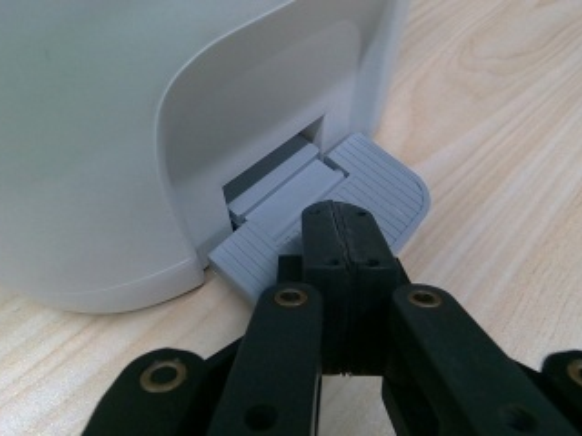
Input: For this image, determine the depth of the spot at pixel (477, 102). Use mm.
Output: About 173mm.
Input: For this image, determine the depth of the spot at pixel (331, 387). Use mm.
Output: About 104mm.
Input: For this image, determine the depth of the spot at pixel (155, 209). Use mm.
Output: About 86mm.
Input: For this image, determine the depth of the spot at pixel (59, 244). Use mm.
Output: About 81mm.
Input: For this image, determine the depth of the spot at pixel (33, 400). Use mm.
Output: About 106mm.
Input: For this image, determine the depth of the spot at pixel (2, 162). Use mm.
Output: About 63mm.
